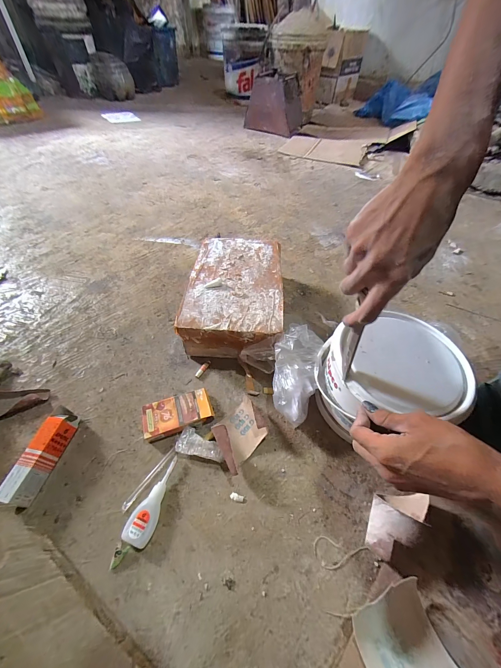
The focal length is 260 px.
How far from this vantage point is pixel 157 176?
102.0 cm

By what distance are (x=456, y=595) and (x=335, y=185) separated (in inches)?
45.75

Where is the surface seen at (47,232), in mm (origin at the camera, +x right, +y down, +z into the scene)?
(-599, -301, 750)

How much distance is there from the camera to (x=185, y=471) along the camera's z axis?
1.201ft

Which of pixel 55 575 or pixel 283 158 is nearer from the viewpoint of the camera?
pixel 55 575

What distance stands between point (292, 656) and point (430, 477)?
23.5 cm

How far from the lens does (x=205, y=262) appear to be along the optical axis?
52.1 cm

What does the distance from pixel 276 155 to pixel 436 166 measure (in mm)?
1283

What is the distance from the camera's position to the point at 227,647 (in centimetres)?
26.3

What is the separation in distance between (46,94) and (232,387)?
278.7 centimetres

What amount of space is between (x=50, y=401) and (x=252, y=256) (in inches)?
17.68

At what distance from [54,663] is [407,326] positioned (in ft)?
1.545

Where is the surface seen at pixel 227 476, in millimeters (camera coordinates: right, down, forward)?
(-33, 200, 362)

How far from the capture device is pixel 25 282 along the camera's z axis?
613mm

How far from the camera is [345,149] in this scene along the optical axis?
1320 mm

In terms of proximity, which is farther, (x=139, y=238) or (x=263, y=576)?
(x=139, y=238)

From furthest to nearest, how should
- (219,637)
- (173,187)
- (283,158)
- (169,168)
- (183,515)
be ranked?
(283,158), (169,168), (173,187), (183,515), (219,637)

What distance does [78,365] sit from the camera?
47.3cm

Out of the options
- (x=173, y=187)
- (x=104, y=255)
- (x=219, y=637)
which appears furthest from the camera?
(x=173, y=187)

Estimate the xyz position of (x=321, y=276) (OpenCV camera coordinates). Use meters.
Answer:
(0.182, -0.149, 0.650)

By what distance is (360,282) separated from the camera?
0.785ft

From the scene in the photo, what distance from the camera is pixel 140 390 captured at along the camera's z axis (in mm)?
443
